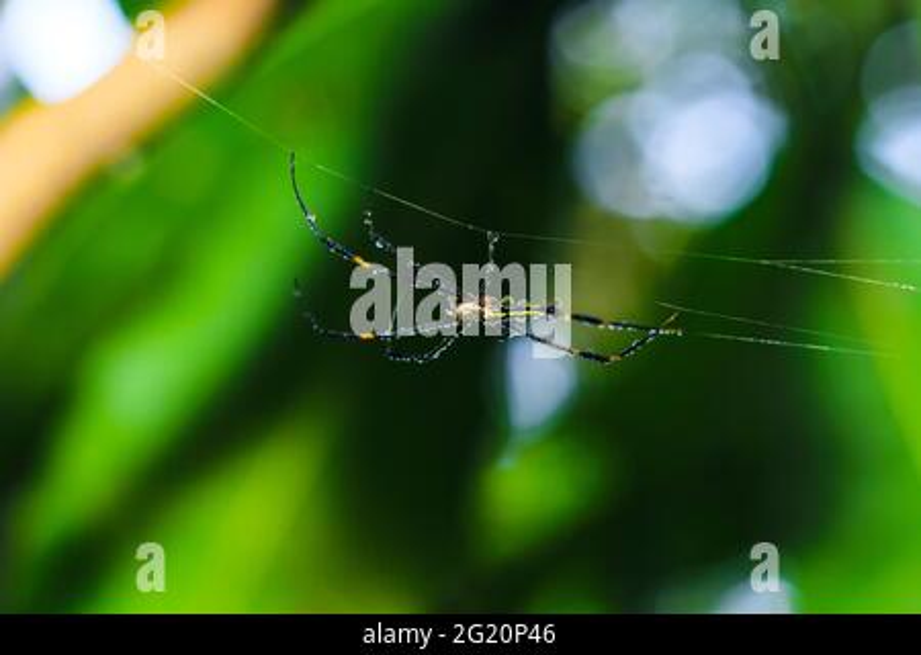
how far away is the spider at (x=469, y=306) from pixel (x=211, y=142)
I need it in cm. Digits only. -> 7
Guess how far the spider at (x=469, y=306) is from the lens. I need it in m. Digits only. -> 0.34
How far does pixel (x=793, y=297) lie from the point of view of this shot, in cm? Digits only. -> 30
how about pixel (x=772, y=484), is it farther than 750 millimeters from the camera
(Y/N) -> N
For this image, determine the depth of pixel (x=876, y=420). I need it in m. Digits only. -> 0.30
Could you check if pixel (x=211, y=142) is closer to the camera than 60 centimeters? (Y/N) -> Y
